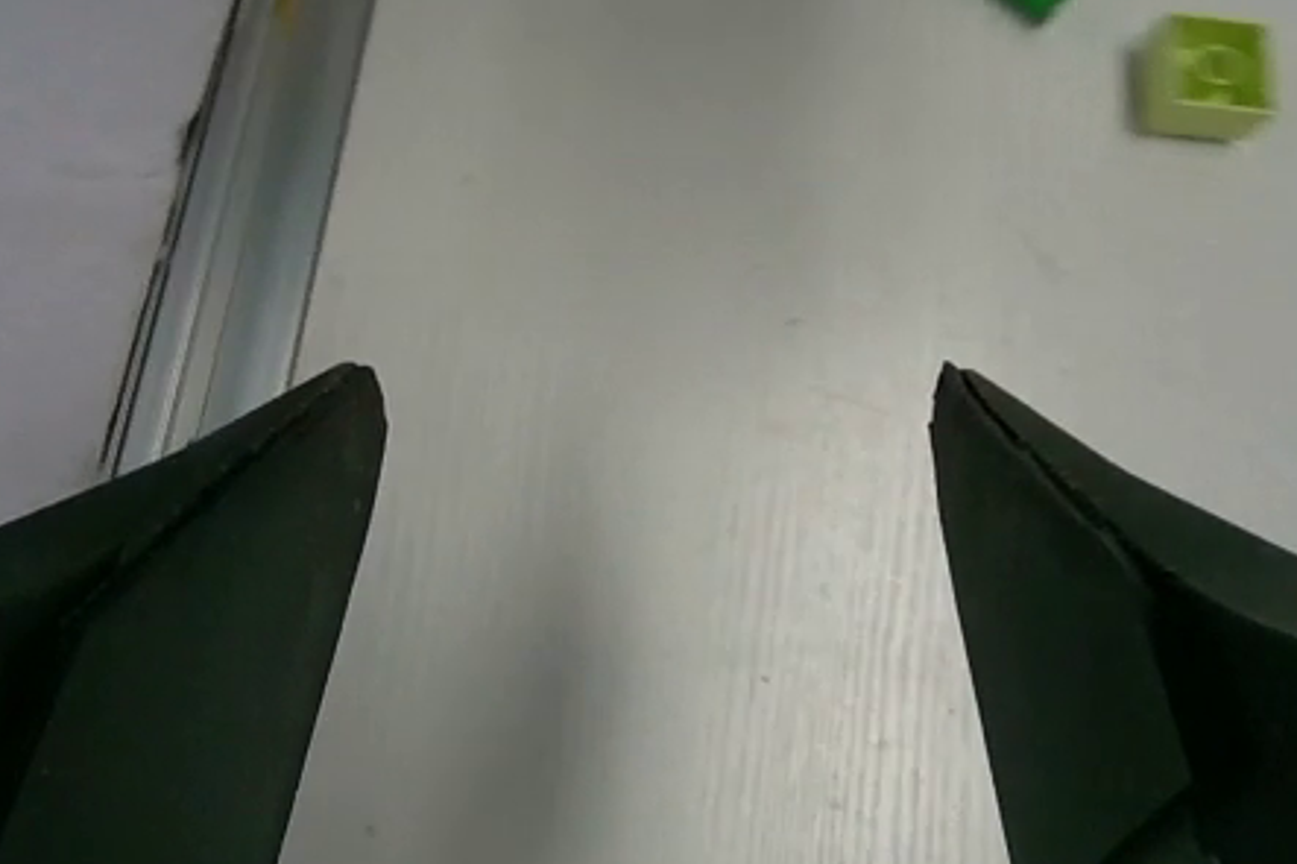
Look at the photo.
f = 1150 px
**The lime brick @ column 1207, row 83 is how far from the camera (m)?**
roughly 0.340 metres

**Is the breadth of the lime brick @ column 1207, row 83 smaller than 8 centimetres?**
yes

